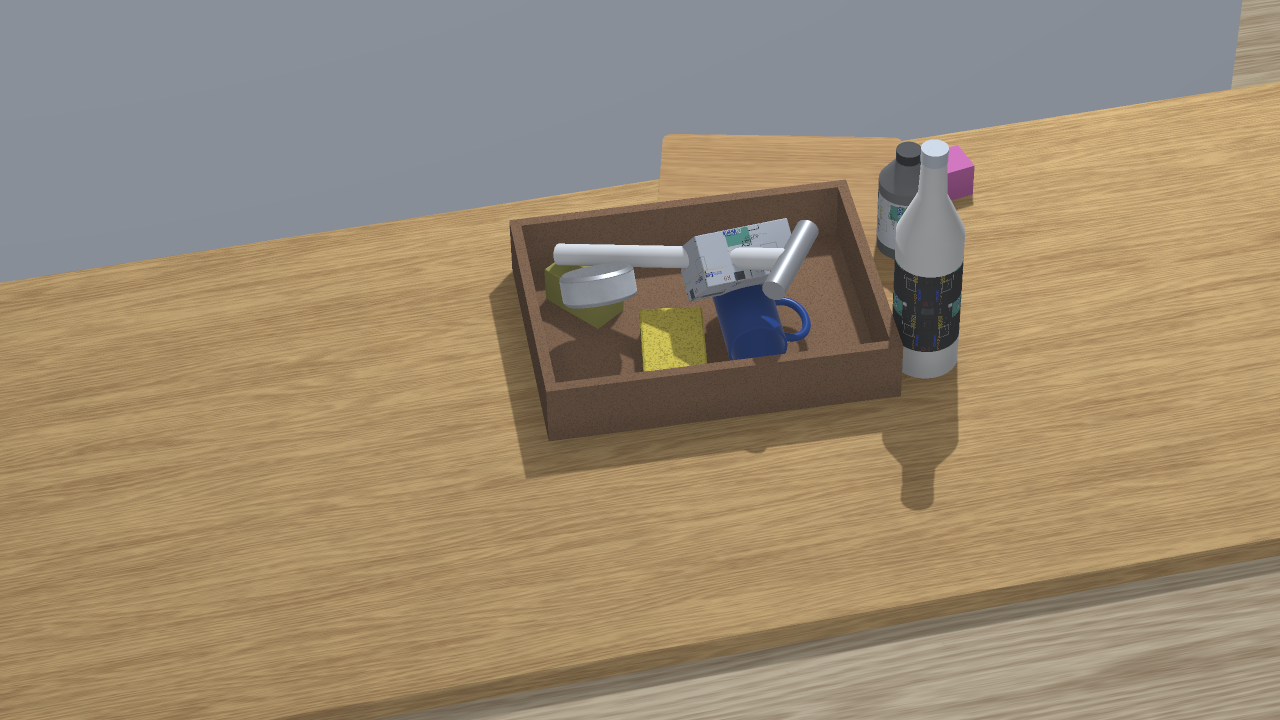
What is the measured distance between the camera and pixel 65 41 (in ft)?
13.152

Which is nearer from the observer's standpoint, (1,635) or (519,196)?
(1,635)

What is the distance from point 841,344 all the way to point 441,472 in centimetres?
49.0

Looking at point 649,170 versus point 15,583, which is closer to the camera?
point 15,583

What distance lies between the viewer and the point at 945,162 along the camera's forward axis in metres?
3.445

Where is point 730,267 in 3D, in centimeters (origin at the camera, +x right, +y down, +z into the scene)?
(10.1, -10.3, 357.9)

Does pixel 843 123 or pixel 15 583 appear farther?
pixel 843 123

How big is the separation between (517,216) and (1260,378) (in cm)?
90.1

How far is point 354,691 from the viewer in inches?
129.33

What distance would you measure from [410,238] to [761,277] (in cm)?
47.2

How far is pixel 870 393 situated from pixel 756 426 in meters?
0.135

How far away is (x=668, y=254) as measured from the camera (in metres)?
3.618

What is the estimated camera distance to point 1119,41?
4391mm

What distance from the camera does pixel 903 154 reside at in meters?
3.695

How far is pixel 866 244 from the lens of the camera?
3678 millimetres

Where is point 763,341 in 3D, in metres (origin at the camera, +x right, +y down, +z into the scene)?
(0.141, -0.021, 3.655)

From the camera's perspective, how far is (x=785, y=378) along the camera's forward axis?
11.645 ft

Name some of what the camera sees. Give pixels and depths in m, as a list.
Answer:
- hammer (678, 257): 3.612 m
- box (717, 263): 3.576 m
